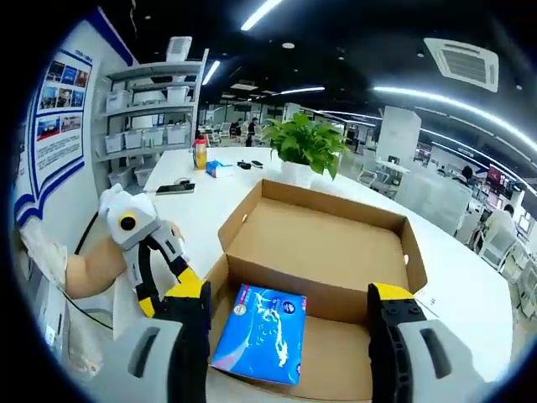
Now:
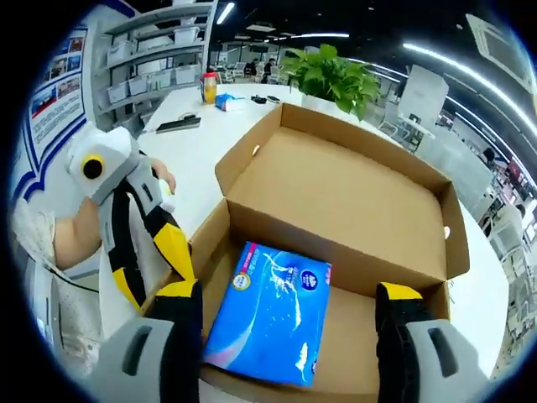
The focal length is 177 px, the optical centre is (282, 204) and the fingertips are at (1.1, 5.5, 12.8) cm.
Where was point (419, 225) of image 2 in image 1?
[377, 258]
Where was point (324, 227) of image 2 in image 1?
[298, 268]
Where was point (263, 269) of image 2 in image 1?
[254, 302]
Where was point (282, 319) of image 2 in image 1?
[270, 334]
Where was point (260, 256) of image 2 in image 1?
[252, 293]
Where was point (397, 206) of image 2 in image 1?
[355, 247]
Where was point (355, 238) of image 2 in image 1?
[322, 274]
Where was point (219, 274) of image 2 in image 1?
[221, 311]
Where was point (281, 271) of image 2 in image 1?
[267, 302]
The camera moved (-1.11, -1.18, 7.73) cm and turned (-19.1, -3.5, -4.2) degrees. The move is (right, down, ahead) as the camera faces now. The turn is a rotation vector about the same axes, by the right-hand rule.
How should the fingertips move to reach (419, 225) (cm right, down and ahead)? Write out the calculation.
Match in image 1: (377, 258)
Lens distortion: too large to triangulate
Estimated depth ≈ 17.9 cm
Right of the camera ≈ 17.8 cm
Down from the camera ≈ 2.7 cm
From the fingertips = (right, down, depth) - fingertips = (17.8, 2.7, 17.9) - (1.1, 5.5, 12.8) = (16.7, -2.8, 5.1) cm
Is that point where the fingertips would close? no
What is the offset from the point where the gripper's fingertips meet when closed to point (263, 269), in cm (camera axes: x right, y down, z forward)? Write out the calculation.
Match in image 1: (254, 302)
Lens distortion: too large to triangulate
Estimated depth ≈ 16.0 cm
Right of the camera ≈ -1.9 cm
Down from the camera ≈ 6.2 cm
From the fingertips = (right, down, depth) - fingertips = (-1.9, 6.2, 16.0) - (1.1, 5.5, 12.8) = (-3.0, 0.7, 3.2) cm
Is that point where the fingertips would close? no
